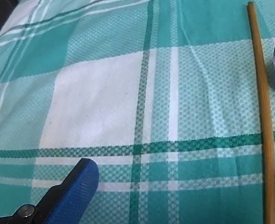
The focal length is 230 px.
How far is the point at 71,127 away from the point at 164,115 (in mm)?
68

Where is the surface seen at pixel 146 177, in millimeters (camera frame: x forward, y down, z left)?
(126, 36, -4)

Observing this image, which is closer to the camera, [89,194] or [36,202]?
[89,194]

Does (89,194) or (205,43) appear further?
(205,43)

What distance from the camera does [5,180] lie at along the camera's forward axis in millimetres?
159

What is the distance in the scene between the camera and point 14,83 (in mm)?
214

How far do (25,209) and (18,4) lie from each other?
14.84 inches

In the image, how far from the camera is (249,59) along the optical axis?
0.460 ft

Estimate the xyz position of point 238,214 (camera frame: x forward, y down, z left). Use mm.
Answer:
(99, 52, -46)

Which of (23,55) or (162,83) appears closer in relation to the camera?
(162,83)

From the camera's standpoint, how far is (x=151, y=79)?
0.519ft

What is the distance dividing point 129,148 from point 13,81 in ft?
0.51

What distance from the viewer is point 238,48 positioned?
14.8 cm

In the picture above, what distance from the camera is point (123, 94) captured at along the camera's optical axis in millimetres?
160

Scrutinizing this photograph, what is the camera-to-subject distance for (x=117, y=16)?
20.9cm

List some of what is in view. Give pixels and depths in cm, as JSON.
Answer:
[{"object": "plaid cloth", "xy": [120, 70], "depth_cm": 17.2}]

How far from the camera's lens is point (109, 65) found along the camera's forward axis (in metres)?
0.18

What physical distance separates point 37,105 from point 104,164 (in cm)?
8.8
